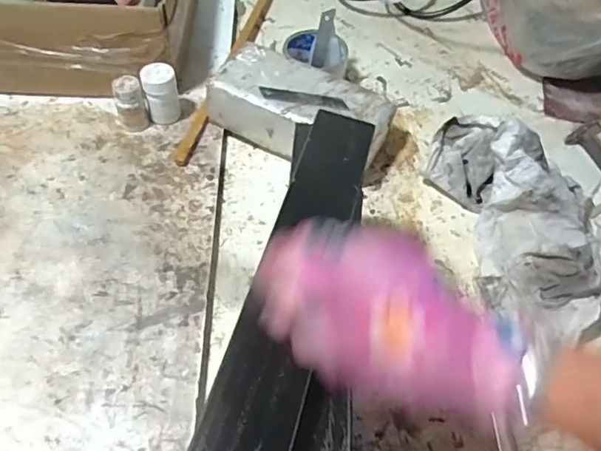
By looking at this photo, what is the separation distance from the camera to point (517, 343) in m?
0.255

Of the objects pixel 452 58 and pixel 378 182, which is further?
pixel 452 58

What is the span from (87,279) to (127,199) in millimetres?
104

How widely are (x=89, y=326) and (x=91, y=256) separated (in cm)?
7.9

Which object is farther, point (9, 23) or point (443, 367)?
point (9, 23)

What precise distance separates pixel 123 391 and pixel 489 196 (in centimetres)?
42.0

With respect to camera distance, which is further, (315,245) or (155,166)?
(155,166)

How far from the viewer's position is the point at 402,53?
797mm

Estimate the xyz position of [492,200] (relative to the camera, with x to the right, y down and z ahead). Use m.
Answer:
(0.208, -0.027, 0.576)

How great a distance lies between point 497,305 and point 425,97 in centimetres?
33.1

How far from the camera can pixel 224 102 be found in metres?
0.624

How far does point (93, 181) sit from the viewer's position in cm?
59.1

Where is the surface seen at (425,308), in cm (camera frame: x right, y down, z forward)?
(6.1, 4.0, 25.9)

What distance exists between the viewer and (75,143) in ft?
2.052

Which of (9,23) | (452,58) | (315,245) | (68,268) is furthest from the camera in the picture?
(452,58)

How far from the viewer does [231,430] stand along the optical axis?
0.902 feet

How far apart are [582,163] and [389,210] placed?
0.902 ft

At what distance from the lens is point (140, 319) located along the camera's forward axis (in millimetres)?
492

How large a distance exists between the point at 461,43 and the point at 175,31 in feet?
1.439

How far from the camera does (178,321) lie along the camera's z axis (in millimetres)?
493

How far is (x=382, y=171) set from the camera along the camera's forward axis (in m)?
0.644

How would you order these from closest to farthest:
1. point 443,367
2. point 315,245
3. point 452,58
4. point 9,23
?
point 443,367
point 315,245
point 9,23
point 452,58

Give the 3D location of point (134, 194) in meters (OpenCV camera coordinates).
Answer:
(-0.182, -0.034, 0.584)
